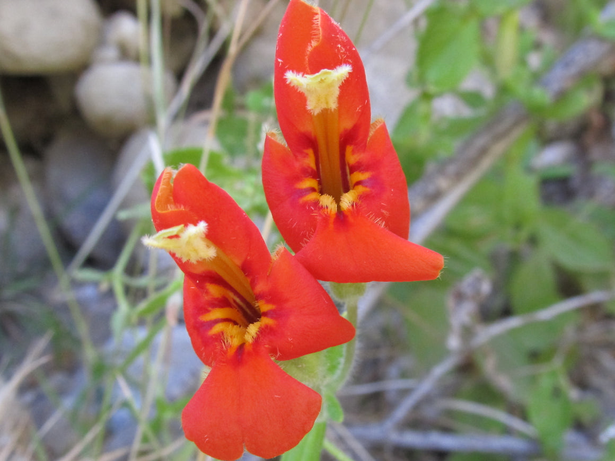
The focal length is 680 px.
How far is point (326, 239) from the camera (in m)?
0.09
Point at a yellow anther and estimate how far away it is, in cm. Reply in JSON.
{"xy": [184, 242], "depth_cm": 9.2}
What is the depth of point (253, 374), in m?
0.09
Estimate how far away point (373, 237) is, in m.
0.09
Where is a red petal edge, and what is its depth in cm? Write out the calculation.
Location: (365, 253)
Edges: (306, 245), (442, 264)
Size in pixels = sqrt((442 - 306)**2 + (264 - 245)**2) = 137 px
Actual size ~ 1.9 cm
Depth = focal length * actual size / size in pixels = 680 * 1.9 / 137 = 9.4 cm
